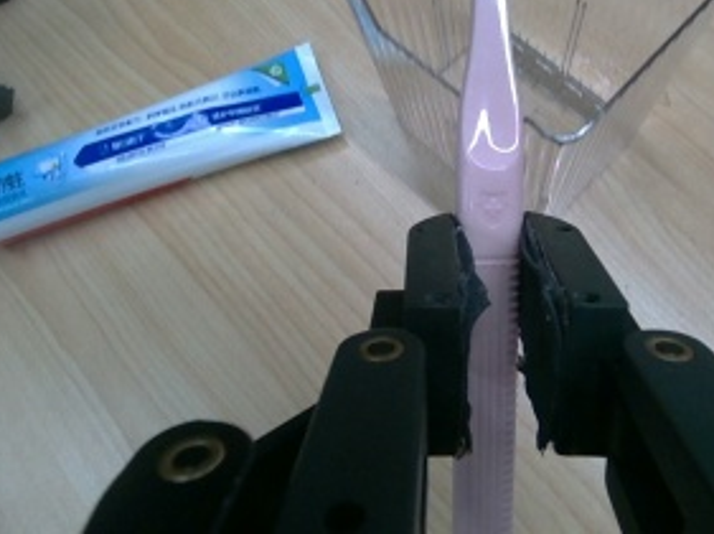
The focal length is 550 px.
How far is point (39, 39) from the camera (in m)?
0.328
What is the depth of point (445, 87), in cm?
18.9
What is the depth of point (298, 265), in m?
0.266
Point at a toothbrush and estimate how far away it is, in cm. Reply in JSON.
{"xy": [491, 156], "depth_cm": 9.4}
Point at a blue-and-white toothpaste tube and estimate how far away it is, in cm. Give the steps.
Position in the image: (252, 115)
Edge pixels: (102, 125), (126, 198)
Apparent span = √((126 − 102)² + (198 − 125)²) = 77 px
Actual span ≈ 3.6 cm
Distance = focal length × actual span / apparent span = 550 × 3.6 / 77 = 25.7 cm
